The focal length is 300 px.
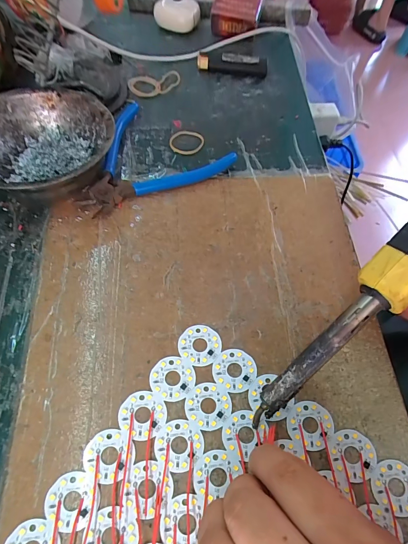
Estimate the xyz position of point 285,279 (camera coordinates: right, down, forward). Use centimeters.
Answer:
(6.6, 0.9, 24.7)

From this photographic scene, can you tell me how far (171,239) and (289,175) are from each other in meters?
0.14

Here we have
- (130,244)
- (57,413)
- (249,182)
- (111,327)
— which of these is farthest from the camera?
(249,182)

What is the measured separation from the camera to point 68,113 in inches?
12.53

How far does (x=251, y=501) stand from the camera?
0.372 ft

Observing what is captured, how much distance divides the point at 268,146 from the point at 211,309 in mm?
200

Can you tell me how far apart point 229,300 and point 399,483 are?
16.5 centimetres

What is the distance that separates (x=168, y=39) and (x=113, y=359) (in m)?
0.41

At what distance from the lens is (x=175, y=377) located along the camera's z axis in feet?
0.65

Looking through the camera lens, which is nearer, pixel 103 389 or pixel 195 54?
pixel 103 389

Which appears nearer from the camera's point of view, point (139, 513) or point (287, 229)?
point (139, 513)

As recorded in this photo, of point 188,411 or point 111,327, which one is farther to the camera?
point 111,327

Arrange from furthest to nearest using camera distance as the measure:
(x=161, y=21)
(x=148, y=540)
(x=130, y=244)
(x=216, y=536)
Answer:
(x=161, y=21) > (x=130, y=244) > (x=148, y=540) > (x=216, y=536)

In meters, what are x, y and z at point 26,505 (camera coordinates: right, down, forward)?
(-0.105, 0.137, 0.154)

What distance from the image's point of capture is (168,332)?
8.57 inches

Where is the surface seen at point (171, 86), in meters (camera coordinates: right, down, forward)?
(-0.036, -0.199, 0.385)

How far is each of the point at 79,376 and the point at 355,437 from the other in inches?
7.47

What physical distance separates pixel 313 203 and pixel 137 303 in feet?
0.61

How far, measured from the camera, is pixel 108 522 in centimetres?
14.9

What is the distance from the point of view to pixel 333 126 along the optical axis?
470 millimetres

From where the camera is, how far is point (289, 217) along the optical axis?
0.28 meters

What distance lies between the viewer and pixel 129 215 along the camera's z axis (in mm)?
280

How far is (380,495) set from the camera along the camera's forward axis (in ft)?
0.52
